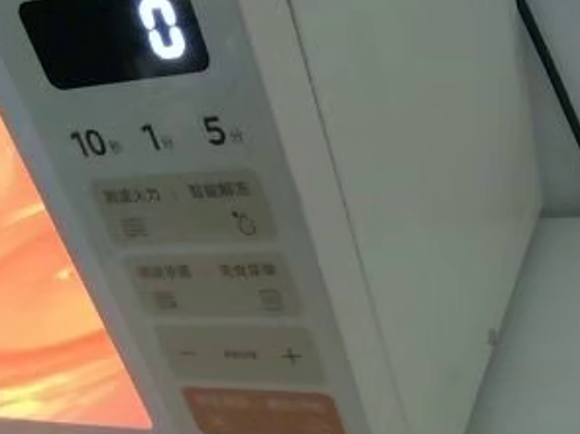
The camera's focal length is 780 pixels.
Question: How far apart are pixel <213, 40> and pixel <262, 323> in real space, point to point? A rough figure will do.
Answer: 3 inches.

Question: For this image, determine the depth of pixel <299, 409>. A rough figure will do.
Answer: 10 inches.

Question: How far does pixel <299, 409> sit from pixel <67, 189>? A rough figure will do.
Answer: 4 inches.

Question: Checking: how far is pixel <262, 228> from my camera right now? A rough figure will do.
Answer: 9 inches.

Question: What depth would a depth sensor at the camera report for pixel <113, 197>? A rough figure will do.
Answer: 10 inches.

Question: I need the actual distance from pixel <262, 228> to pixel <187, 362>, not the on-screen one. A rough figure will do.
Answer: 3 inches.

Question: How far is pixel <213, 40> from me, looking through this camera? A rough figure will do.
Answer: 8 inches.

